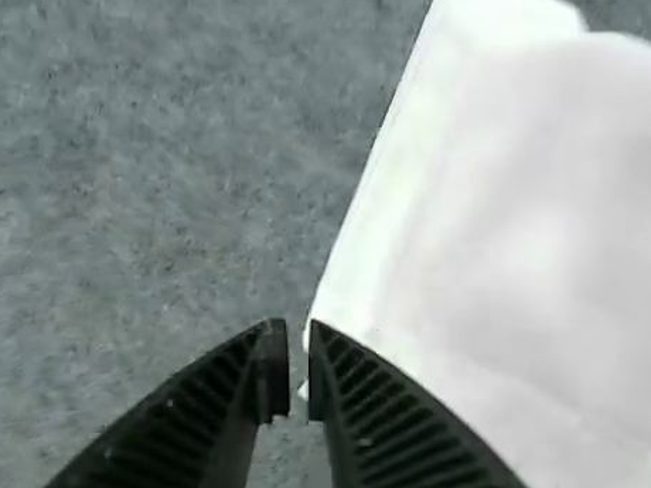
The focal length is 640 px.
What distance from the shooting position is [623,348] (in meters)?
0.20

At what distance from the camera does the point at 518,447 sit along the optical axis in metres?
0.20

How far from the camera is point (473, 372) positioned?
0.653 feet

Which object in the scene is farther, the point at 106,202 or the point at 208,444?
the point at 106,202

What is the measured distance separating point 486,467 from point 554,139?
0.444ft

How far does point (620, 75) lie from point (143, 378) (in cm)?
17.4

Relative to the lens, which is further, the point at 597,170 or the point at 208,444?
the point at 597,170

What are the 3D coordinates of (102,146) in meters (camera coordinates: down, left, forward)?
(-0.031, 0.071, 0.203)

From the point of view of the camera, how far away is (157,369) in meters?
0.20

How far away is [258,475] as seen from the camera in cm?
20.2

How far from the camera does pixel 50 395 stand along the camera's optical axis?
204mm

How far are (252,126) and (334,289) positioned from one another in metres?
0.06

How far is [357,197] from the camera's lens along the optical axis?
20.0cm

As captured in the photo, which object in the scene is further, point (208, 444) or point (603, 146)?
point (603, 146)

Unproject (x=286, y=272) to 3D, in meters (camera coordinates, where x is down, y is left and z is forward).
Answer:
(0.009, 0.012, 0.201)

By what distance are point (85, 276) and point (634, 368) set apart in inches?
6.76

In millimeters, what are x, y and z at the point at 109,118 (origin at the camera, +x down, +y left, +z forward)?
(-40, 68, 203)

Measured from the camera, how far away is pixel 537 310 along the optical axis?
0.650 ft

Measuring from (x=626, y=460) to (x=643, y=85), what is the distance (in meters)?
0.11

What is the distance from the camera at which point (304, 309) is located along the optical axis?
0.660 ft
